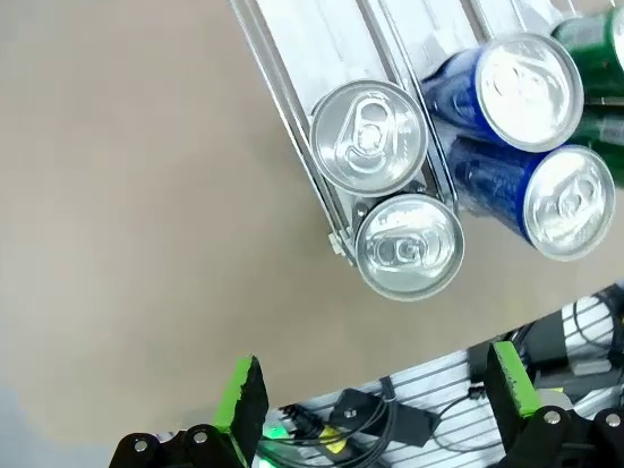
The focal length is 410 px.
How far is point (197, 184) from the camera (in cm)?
30.3
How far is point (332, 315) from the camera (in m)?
0.344
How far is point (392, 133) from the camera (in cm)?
17.1
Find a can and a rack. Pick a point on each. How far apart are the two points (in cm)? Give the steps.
Can: pixel (410, 238), depth ≈ 18.8 cm
Rack: pixel (323, 28), depth ≈ 26.2 cm
Gap in the image plane ≈ 16.4 cm
Depth gap = 26.2 - 18.8 = 7.4 cm
Total distance = sqrt(gap in the image plane^2 + depth gap^2) = sqrt(16.4^2 + 7.4^2) = 18.0 cm
